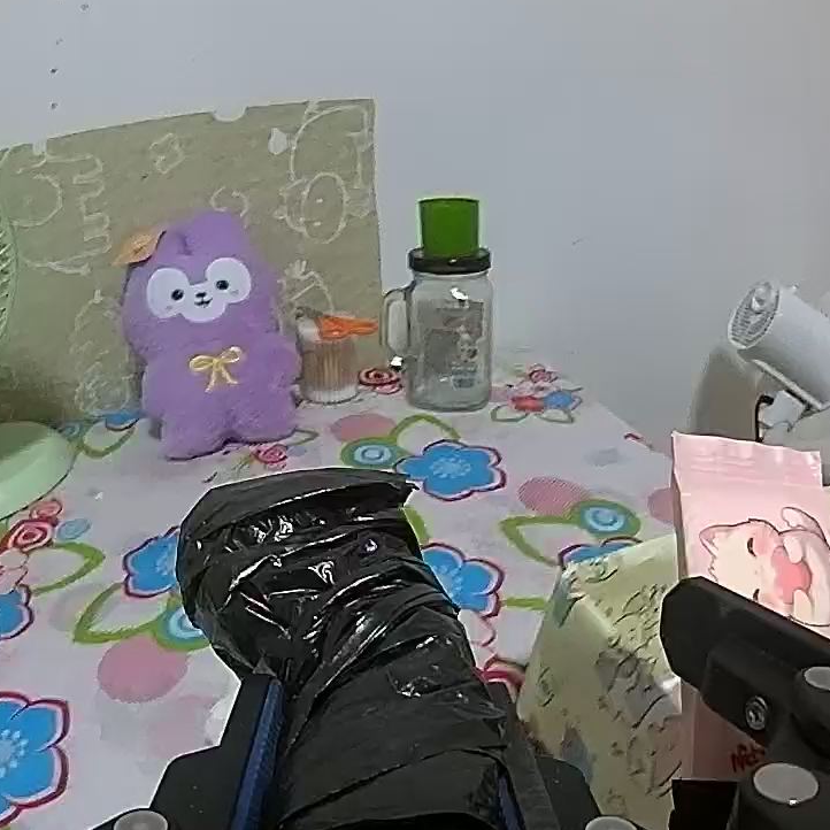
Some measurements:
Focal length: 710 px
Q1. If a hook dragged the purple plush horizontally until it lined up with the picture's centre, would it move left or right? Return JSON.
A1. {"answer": "right"}

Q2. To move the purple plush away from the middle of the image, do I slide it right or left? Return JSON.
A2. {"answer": "left"}

